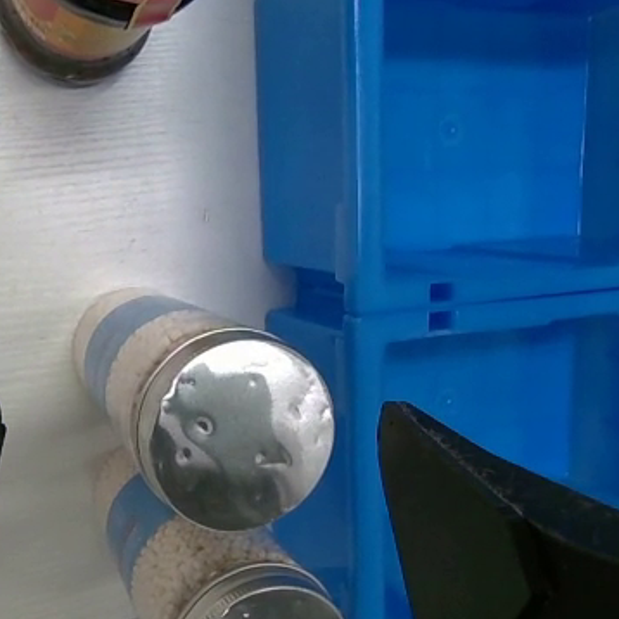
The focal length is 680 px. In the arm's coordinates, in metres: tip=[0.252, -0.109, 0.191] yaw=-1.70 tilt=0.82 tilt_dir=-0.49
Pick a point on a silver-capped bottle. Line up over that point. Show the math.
Silver-capped bottle: at (220, 410)
Going straight down, the gripper lands at: (85, 342)
Offset right in the picture ≈ 0.021 m
Offset up in the picture ≈ -0.007 m
Picture right, in the arm's axes = (cos(yaw), sin(yaw)) = (cos(-1.70), sin(-1.70)) = (-0.129, -0.992)
Picture up, in the arm's axes = (-sin(yaw), cos(yaw)) = (0.992, -0.129)
Move = offset right * picture right + offset up * picture up = 0.021 * (-0.129, -0.992) + (-0.007) * (0.992, -0.129) = (-0.010, -0.020) m
Goal = tip + move = (0.252, -0.109) + (-0.010, -0.020) = (0.242, -0.129) m
Distance to move = sqrt((-0.010)^2 + (-0.020)^2) = 0.022 m
Lined up to begin with (within 0.02 m)? 0.022 >= 0.02, so no
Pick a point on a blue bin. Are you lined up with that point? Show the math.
Blue bin: at (474, 76)
Going straight down, the gripper lands at: (85, 342)
Offset right in the picture ≈ 0.219 m
Offset up in the picture ≈ 0.129 m
Picture right, in the arm's axes = (cos(yaw), sin(yaw)) = (cos(-1.70), sin(-1.70)) = (-0.129, -0.992)
Picture up, in the arm's axes = (-sin(yaw), cos(yaw)) = (0.992, -0.129)
Move = offset right * picture right + offset up * picture up = 0.219 * (-0.129, -0.992) + 0.129 * (0.992, -0.129) = (0.100, -0.234) m
Goal = tip + move = (0.252, -0.109) + (0.100, -0.234) = (0.352, -0.343) m
Distance to move = sqrt(0.100^2 + (-0.234)^2) = 0.254 m
Lined up (within 0.02 m)? 0.254 >= 0.02, so no
